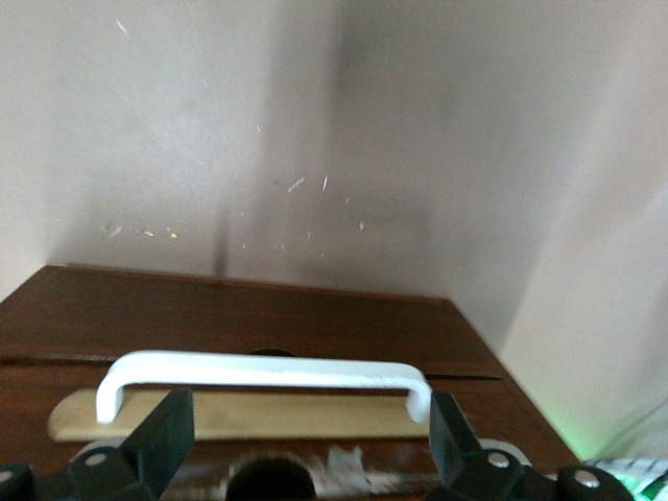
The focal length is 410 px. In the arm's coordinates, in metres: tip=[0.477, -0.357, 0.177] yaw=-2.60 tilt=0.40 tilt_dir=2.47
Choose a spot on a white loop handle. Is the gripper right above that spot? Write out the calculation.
White loop handle: at (138, 367)
Spot straight below the gripper: (290, 236)
Gap right in the picture ≈ -0.076 m
Gap up in the picture ≈ 0.001 m
Picture right, in the arm's axes = (cos(yaw), sin(yaw)) = (cos(-2.60), sin(-2.60)) = (-0.857, -0.516)
Picture up, in the arm's axes = (-sin(yaw), cos(yaw)) = (0.516, -0.857)
Move = gap right * picture right + gap up * picture up = -0.076 * (-0.857, -0.516) + 0.001 * (0.516, -0.857) = (0.066, 0.038) m
Goal = tip + move = (0.477, -0.357) + (0.066, 0.038) = (0.543, -0.319) m
Distance to move = sqrt(0.066^2 + 0.038^2) = 0.076 m
Lined up (within 0.02 m)? 0.076 >= 0.02, so no
